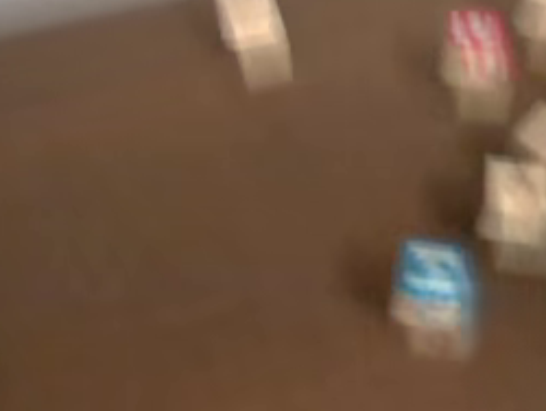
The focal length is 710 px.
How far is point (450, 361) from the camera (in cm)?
34.4
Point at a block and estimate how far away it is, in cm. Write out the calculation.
Location: (435, 272)
Endpoints: (431, 354), (437, 241)
Size in pixels = sqrt((437 - 431)**2 + (354 - 241)**2) = 113 px
True size ~ 5.6 cm
Distance = focal length * true size / size in pixels = 710 * 5.6 / 113 = 35.2 cm
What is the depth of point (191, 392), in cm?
33.8
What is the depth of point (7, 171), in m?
0.410
